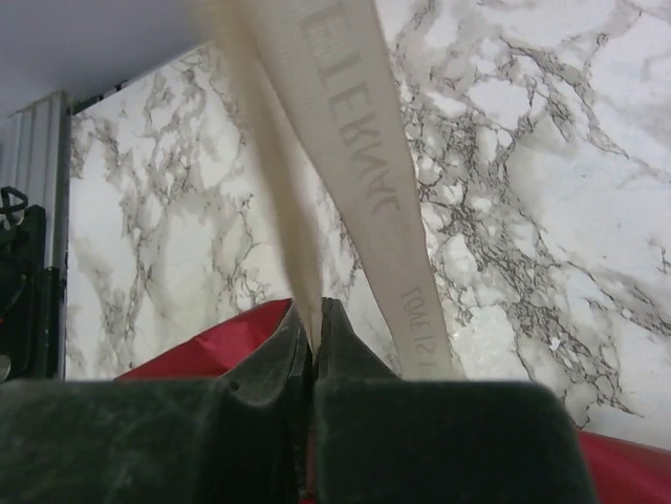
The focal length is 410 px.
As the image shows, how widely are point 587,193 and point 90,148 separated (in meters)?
0.529

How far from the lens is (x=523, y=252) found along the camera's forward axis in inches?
11.47

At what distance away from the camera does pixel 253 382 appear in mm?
74

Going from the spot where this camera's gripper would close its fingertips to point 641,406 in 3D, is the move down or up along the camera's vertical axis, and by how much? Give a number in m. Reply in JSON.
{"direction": "down", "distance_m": 0.069}

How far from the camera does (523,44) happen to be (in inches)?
14.03

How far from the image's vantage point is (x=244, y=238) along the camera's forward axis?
372mm

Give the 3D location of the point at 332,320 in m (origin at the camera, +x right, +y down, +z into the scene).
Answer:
(-0.002, 0.018, 0.115)

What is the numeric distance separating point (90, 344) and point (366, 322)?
0.267 meters

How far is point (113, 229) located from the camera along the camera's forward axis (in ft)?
1.415

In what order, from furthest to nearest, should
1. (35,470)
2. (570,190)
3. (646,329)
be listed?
(570,190)
(646,329)
(35,470)

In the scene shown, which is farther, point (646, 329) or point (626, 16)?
point (626, 16)

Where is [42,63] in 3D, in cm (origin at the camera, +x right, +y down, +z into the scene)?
(-38.5, -24.8, 52.7)

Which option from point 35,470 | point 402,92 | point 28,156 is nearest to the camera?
point 35,470

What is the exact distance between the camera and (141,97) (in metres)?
0.503

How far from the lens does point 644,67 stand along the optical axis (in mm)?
314

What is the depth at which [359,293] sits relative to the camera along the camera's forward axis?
318 millimetres

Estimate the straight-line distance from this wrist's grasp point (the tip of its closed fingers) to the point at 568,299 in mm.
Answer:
200

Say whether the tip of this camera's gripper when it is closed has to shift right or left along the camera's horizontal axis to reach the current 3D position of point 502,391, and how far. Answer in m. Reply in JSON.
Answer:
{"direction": "right", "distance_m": 0.019}

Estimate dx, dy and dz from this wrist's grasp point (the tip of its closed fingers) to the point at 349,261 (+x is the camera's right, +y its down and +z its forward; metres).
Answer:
(0.014, -0.014, 0.182)

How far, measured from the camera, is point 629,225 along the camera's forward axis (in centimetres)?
27.6

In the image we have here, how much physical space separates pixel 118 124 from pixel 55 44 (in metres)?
0.140

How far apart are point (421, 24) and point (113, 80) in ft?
1.416

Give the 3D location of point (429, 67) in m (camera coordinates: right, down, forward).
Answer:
(0.084, -0.173, 0.379)

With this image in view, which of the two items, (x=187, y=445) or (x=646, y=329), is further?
(x=646, y=329)

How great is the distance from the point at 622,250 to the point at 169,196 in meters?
0.398

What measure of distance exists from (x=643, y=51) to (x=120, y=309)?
0.499 m

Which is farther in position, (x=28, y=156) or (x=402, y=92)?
(x=28, y=156)
